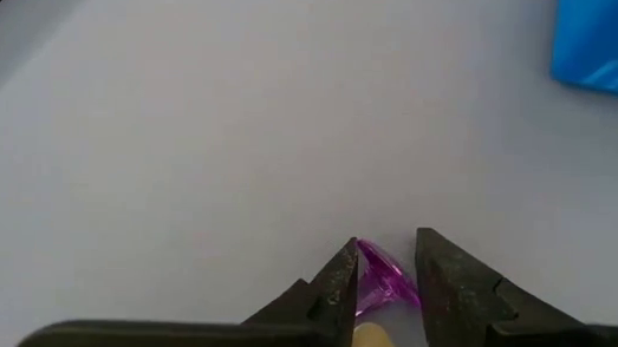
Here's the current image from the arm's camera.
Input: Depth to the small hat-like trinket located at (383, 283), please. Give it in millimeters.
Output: ~98 mm
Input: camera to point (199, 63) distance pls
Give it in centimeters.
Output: ~12.2 cm
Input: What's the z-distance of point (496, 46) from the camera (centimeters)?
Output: ~11.3 cm
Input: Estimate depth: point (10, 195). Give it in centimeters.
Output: ~11.7 cm
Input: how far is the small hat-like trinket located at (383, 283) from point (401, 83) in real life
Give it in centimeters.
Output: ~5.8 cm
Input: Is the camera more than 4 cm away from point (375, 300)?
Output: Yes
